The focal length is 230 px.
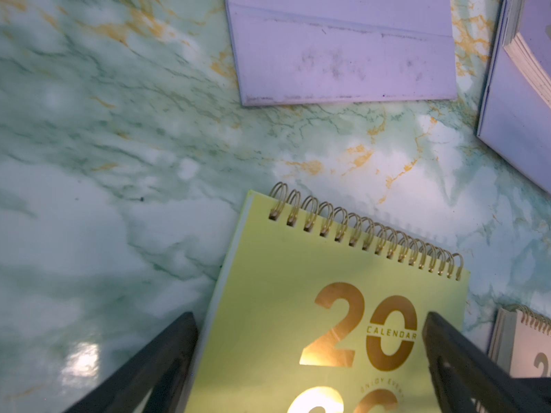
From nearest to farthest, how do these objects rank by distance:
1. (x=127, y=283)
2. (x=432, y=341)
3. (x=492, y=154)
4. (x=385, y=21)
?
(x=432, y=341), (x=127, y=283), (x=385, y=21), (x=492, y=154)

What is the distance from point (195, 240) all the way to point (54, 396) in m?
0.070

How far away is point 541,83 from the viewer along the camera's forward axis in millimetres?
170

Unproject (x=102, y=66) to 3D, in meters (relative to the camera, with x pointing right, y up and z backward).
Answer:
(-0.067, 0.051, -0.097)

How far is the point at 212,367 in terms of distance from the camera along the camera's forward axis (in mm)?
103

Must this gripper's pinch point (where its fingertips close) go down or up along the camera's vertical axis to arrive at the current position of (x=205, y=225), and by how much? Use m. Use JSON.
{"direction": "up", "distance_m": 0.038}

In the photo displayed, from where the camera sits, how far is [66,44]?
94mm

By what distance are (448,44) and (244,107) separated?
15.2cm

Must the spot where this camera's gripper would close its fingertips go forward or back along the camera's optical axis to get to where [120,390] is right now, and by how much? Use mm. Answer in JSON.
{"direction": "back", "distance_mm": 29}

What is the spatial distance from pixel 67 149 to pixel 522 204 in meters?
0.319

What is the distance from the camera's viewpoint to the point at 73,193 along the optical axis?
98 millimetres

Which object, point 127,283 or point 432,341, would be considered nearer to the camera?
point 432,341

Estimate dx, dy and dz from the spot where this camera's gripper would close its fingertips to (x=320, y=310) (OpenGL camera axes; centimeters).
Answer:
(1.0, -0.4, -2.0)

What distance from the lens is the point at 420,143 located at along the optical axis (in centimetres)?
14.5

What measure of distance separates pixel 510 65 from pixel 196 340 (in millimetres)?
285

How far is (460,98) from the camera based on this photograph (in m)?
0.154

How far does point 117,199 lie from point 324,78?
4.28 inches

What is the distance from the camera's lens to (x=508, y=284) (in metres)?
0.185

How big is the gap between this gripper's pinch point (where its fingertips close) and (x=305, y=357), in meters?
0.030

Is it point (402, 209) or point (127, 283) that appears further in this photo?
point (402, 209)

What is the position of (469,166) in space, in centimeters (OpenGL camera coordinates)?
(15.1, 2.9, -16.1)

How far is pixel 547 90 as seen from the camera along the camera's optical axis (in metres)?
0.173

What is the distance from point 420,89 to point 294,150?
0.097 meters

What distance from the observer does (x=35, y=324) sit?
0.099 meters

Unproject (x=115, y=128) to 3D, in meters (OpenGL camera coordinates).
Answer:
(-0.063, 0.030, -0.100)

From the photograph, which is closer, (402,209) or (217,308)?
(217,308)

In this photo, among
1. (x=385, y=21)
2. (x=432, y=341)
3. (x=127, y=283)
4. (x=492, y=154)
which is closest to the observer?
(x=432, y=341)
